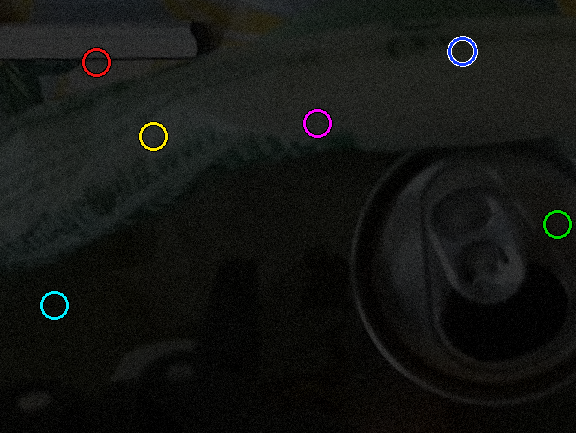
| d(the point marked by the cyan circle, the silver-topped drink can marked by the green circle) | 17.4 centimeters |
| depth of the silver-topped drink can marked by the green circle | 15.3 centimeters |
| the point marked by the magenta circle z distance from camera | 14.9 centimeters |
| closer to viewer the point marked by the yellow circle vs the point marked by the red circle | The point marked by the yellow circle |
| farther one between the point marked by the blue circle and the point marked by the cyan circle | The point marked by the cyan circle |
